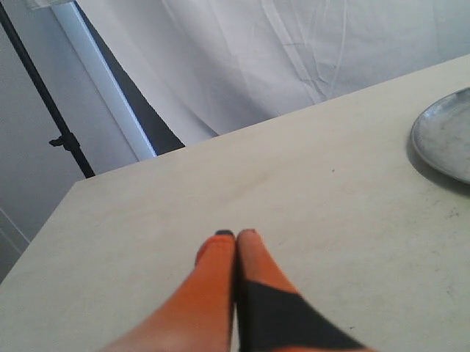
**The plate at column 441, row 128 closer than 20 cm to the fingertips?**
No.

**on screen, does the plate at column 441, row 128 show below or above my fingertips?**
Above.

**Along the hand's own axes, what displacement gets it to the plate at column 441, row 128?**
26.4 cm right / 5.5 cm down / 35.0 cm forward.

